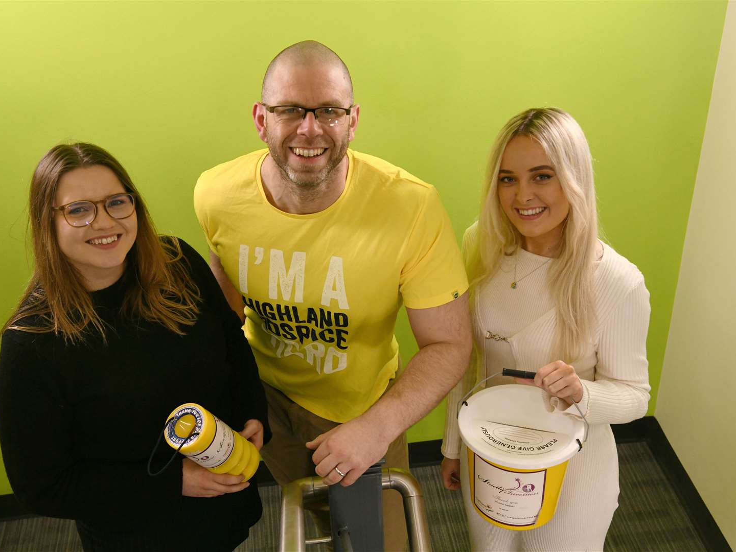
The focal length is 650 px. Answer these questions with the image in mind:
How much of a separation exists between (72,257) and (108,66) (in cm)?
93

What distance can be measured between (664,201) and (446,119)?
3.15ft

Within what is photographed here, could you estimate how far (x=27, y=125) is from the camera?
6.94ft

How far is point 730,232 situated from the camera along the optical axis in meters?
2.37

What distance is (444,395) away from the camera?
1670mm

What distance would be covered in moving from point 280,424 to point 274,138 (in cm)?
94

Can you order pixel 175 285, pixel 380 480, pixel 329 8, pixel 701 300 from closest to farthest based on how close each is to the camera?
pixel 380 480 < pixel 175 285 < pixel 329 8 < pixel 701 300

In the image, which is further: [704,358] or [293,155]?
[704,358]

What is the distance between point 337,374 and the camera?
189 cm

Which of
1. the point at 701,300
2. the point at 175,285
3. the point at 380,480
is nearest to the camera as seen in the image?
the point at 380,480

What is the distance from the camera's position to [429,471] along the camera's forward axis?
9.77 ft

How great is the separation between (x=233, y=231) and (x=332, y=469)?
0.77m

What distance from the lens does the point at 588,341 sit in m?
1.61

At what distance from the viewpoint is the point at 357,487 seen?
1249 mm

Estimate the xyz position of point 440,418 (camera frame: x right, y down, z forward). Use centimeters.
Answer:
(32, 64, 292)

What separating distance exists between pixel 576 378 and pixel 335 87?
91 centimetres

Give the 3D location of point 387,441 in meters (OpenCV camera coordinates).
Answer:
(0.04, 0.38, 1.49)

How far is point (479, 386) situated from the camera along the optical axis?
186 cm

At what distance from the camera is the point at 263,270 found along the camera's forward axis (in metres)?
1.75

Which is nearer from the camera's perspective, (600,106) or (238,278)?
(238,278)

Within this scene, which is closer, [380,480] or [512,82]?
[380,480]

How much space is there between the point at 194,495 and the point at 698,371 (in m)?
2.07

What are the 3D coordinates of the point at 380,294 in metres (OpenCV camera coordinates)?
(0.03, 0.05, 1.71)
